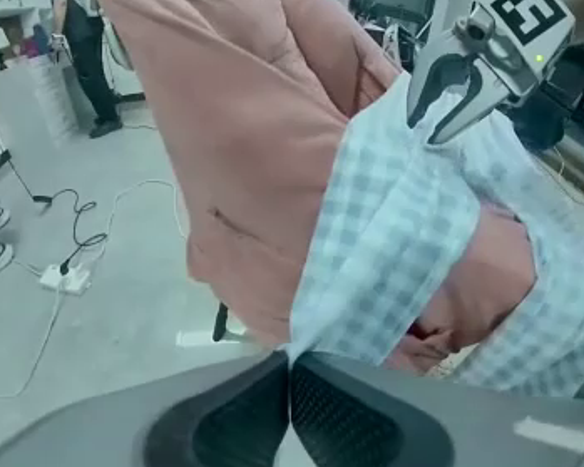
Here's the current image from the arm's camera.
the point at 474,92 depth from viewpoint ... 0.22 meters
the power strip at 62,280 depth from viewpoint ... 0.73 meters
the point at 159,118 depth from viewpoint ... 0.23 meters
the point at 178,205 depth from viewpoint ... 1.12 meters
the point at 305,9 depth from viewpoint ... 0.50 meters
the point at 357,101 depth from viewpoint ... 0.59 meters
